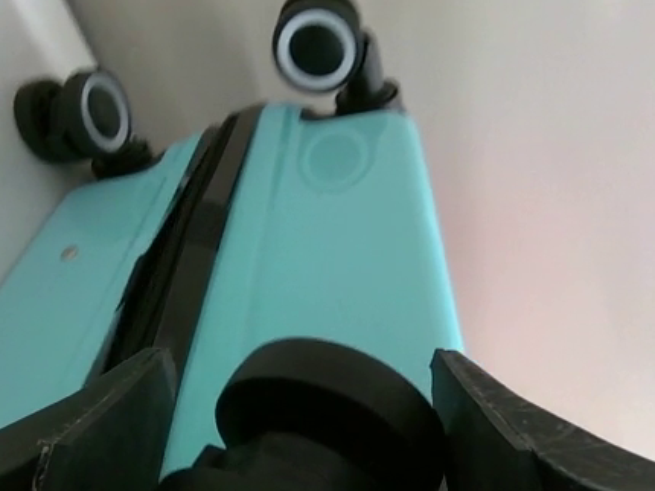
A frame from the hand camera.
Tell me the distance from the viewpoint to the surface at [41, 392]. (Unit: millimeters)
234
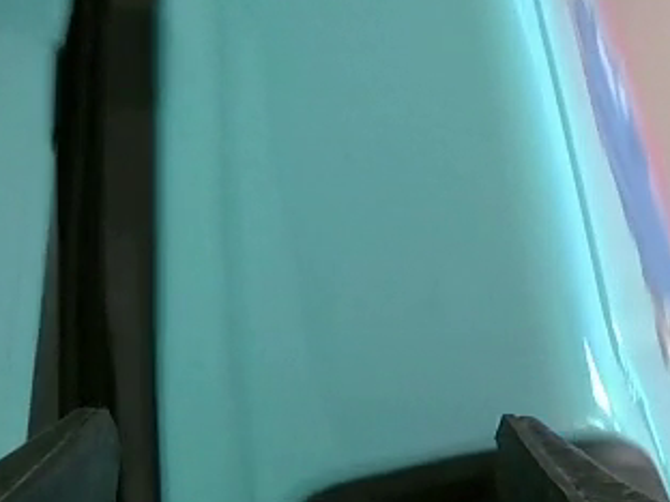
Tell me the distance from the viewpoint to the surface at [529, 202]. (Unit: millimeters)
198
